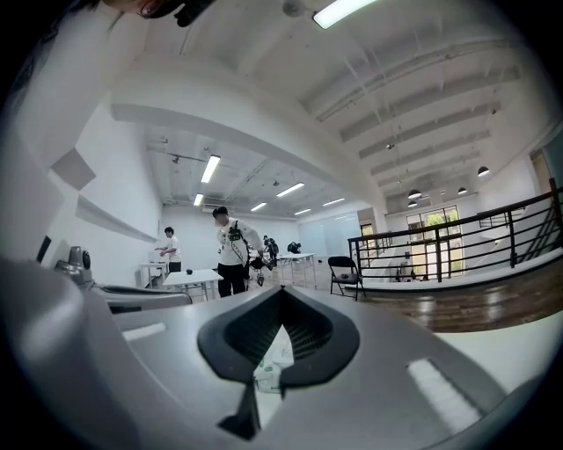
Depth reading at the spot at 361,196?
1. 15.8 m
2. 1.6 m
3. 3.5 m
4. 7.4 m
3
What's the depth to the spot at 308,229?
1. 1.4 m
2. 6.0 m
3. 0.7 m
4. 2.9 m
2
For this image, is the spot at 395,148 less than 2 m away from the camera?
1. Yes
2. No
2
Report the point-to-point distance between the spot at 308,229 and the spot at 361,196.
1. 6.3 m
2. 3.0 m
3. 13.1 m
2
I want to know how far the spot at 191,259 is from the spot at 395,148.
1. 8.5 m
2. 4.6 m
1
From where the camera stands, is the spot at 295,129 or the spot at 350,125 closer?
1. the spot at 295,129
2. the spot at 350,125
1
